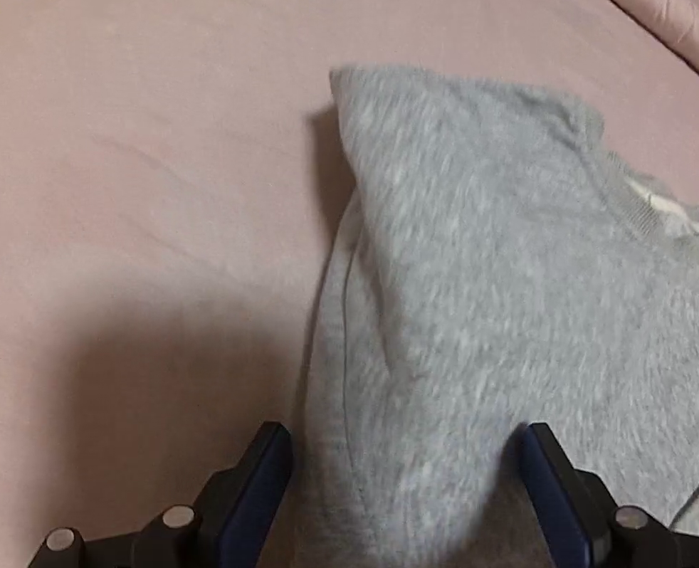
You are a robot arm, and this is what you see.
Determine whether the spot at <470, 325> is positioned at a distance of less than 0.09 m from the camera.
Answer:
No.
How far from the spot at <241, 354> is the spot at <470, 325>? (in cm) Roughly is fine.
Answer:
7
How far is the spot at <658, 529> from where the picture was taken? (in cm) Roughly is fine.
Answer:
6
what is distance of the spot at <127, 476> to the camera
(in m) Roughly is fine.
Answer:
0.10
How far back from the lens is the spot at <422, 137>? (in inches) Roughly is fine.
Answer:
5
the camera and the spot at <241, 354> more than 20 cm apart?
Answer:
No.
